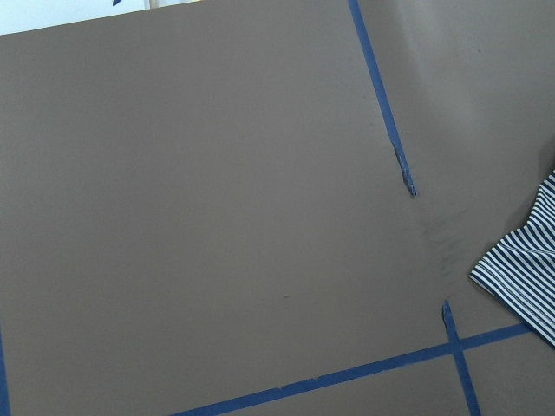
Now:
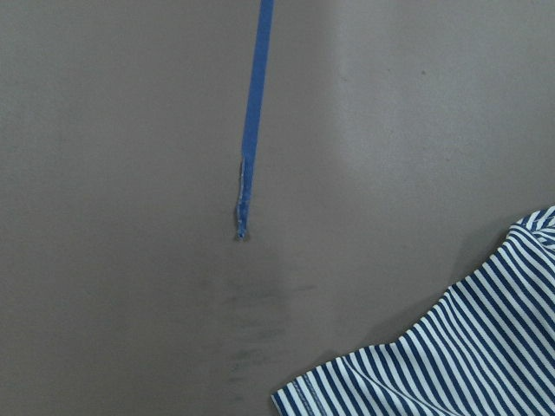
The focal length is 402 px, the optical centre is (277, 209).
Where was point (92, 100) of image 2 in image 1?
[286, 140]
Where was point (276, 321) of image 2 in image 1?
[454, 236]
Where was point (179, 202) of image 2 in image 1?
[369, 186]
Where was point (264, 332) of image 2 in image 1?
[450, 244]
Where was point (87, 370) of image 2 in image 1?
[366, 297]
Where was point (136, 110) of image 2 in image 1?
[316, 137]
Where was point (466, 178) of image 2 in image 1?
[528, 115]
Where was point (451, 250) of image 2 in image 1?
[534, 162]
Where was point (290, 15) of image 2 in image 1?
[380, 36]
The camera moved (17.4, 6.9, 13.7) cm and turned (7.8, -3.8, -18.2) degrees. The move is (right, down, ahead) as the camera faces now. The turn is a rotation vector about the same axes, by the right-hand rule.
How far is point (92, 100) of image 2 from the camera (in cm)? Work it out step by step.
In image 1: (286, 140)
Lens distortion: small
With the camera's turn undone = (286, 140) rotated by (-7.8, 3.8, 18.2) degrees = (324, 205)
Disparity in x = 324 − 92 = 232 px
Pixels from centre = 324 − 277 = 47 px
Depth = (focal length × move right − pixels from centre × move ahead) / disparity = (402 × 17.4 − 47 × 13.7) / 232 = (6994.8 − 643.9) / 232 = 6350.9 / 232 = 27.4 cm
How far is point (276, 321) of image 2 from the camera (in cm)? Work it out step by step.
In image 1: (454, 236)
Lens distortion: small
With the camera's turn undone = (454, 236) rotated by (-7.8, 3.8, 18.2) degrees = (465, 355)
Disparity in x = 465 − 276 = 189 px
Pixels from centre = 465 − 277 = 188 px
Depth = (focal length × move right − pixels from centre × move ahead) / disparity = (402 × 17.4 − 188 × 13.7) / 189 = (6994.8 − 2575.6) / 189 = 4419.2 / 189 = 23.4 cm
